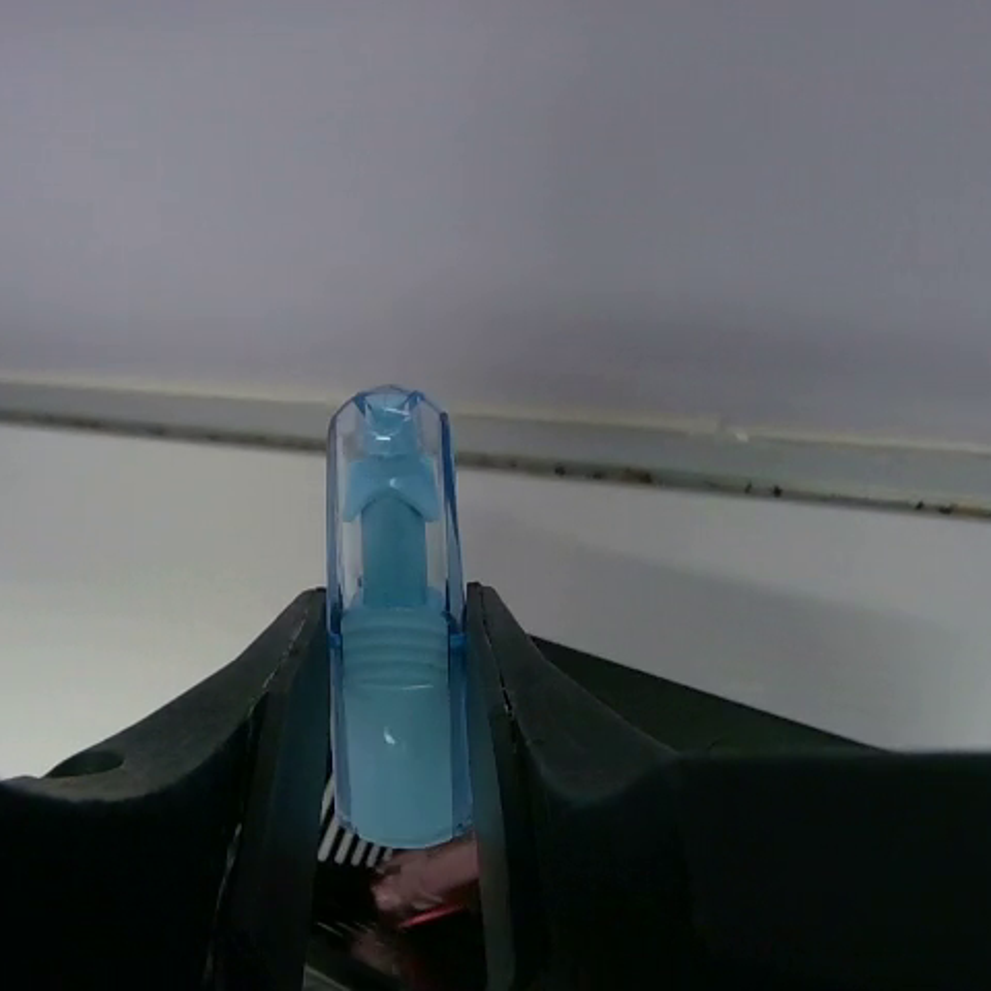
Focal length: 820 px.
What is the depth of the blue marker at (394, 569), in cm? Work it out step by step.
Real span ≈ 8.0 cm
Edge pixels: (389, 386), (403, 847)
Span in pixels = sqrt((403 - 389)^2 + (847 - 386)^2) = 461 px
Depth = focal length * real span / span in pixels = 820 * 8.0 / 461 = 14.2 cm
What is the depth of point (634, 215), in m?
0.294
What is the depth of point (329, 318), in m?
0.411
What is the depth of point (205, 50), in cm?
28.5
